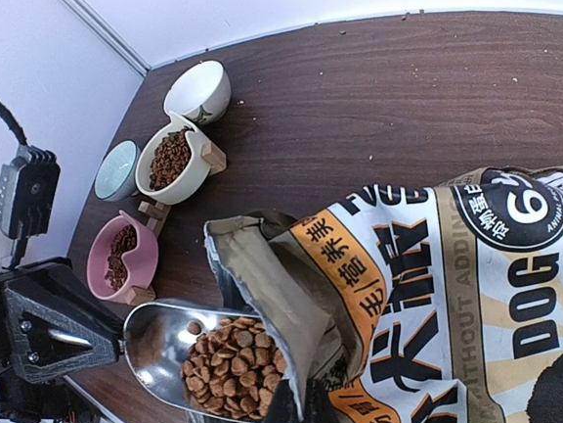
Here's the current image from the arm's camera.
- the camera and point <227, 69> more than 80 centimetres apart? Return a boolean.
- false
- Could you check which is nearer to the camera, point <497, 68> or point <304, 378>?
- point <304, 378>
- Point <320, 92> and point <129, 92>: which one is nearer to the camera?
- point <320, 92>
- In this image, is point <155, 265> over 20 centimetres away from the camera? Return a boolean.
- true
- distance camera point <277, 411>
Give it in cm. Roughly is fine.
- approximately 7 centimetres
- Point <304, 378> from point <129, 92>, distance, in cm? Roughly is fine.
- approximately 88 centimetres
